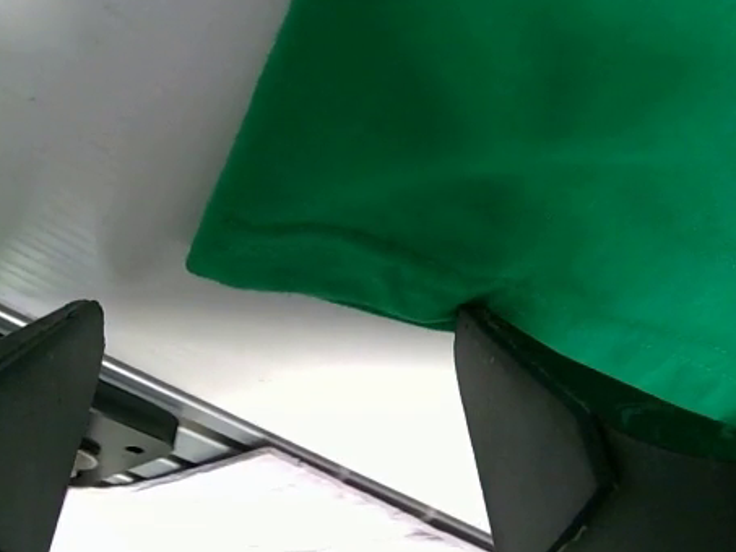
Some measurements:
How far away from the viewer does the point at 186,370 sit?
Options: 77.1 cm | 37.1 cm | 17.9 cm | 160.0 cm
17.9 cm
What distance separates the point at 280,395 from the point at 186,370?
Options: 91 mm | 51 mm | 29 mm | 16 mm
29 mm
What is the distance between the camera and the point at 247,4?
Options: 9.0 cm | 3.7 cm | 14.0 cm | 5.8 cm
9.0 cm
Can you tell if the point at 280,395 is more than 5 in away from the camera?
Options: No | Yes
Yes
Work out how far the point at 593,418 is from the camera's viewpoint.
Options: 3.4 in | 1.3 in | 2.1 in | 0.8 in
3.4 in
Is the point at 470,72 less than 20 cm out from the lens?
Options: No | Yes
Yes
